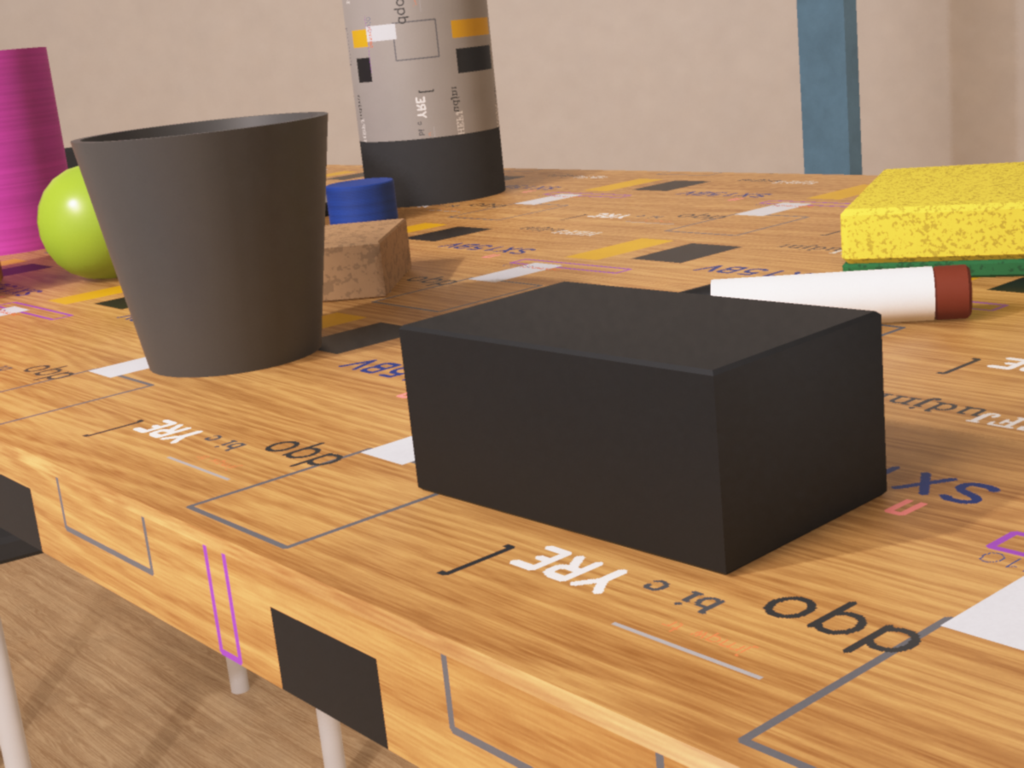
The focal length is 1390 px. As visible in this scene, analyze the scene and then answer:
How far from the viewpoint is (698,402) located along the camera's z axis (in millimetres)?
246

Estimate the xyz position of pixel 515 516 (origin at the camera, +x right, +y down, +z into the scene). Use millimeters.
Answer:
(1, 28, 293)

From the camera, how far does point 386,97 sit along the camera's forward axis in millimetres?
826

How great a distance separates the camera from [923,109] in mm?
2967

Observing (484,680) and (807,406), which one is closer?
(484,680)

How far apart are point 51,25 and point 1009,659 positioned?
3.548 meters

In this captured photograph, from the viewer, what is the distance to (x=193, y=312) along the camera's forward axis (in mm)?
441

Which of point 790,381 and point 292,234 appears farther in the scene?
point 292,234

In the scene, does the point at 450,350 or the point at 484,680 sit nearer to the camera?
the point at 484,680

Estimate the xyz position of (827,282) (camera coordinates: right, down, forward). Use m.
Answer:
(0.097, -0.031, 0.425)

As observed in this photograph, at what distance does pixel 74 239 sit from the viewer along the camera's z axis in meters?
0.648

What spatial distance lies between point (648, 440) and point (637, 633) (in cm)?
4.0

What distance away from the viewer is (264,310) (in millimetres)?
446

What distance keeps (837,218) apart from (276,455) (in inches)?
14.33

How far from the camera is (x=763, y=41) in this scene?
3.011 meters

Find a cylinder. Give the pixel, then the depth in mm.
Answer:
(362, 200), 767 mm

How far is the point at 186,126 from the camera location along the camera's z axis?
0.494m

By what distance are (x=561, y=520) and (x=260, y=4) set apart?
10.446 feet
